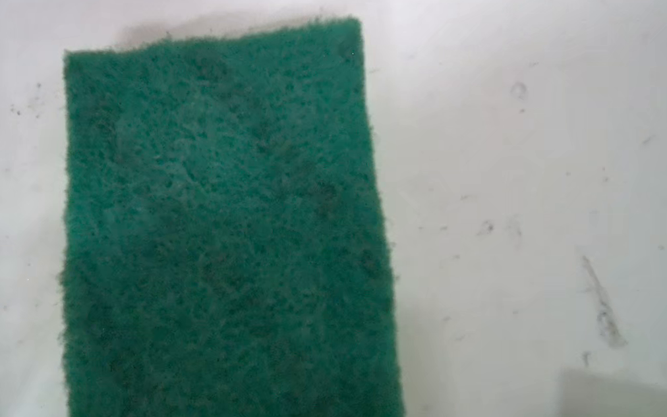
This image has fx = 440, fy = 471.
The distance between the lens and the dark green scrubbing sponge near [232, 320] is 0.087 m.
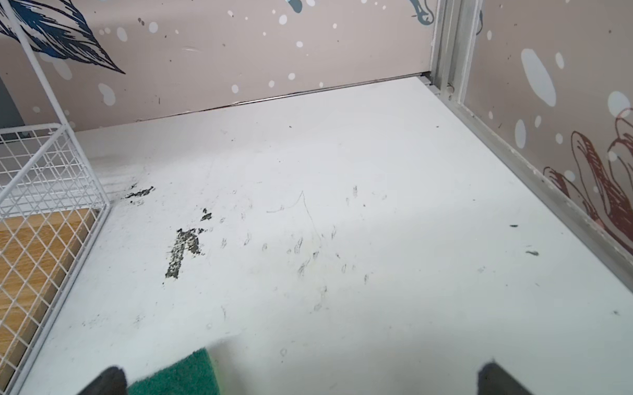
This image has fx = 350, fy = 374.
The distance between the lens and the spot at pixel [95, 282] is 0.254 m.
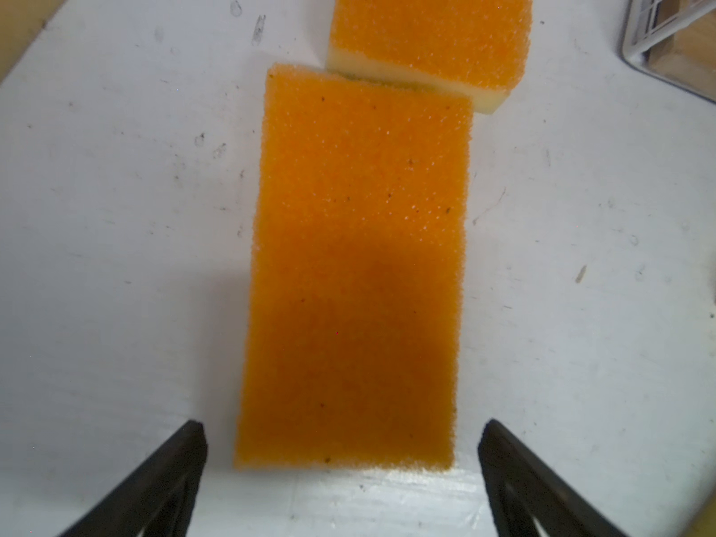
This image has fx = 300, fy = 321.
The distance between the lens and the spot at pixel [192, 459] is 0.087 m.
